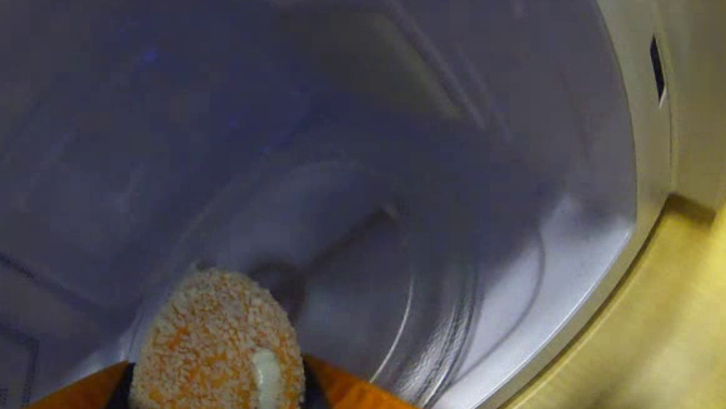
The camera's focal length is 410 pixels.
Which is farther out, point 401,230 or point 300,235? point 300,235
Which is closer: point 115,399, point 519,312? point 115,399
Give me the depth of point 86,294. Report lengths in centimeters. 26 cm
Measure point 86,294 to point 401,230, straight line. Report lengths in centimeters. 25 cm
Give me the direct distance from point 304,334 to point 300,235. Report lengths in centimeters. 7 cm
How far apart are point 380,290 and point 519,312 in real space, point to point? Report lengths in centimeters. 7 cm
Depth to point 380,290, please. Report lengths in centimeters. 18 cm
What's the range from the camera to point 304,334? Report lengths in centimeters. 18 cm
